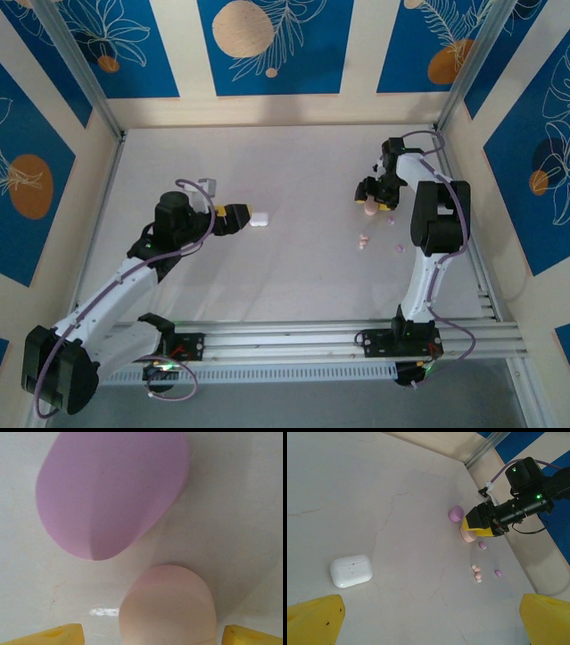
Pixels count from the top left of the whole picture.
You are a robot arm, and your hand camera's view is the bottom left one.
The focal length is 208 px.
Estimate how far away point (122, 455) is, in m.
0.059
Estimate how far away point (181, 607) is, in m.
0.078
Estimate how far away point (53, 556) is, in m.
0.113
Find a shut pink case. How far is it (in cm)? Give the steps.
Location: (167, 628)
Endpoints: (119, 625), (216, 625)
Apparent size = 216 - 119 = 97 px
Physical size ~ 4.0 cm
Depth = focal length * physical size / apparent size = 208 * 4.0 / 97 = 8.6 cm
